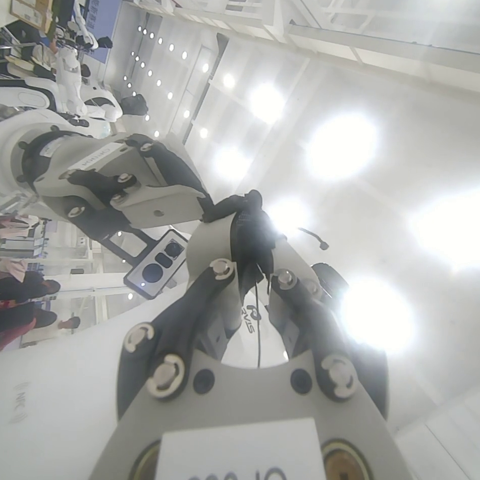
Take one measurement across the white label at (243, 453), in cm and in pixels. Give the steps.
Actual size ≈ 3.5 cm
Edge pixels: (159, 453), (320, 453)
Size in pixels = 320 - 159 = 161 px
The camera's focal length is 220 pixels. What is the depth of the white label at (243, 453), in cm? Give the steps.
Depth = focal length × actual size / size in pixels = 220 × 3.5 / 161 = 4.8 cm
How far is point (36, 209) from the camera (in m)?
0.189
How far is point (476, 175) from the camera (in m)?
2.826
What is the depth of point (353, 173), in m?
3.765
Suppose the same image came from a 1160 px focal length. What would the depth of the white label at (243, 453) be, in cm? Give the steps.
Depth = focal length × actual size / size in pixels = 1160 × 3.5 / 161 = 25.2 cm
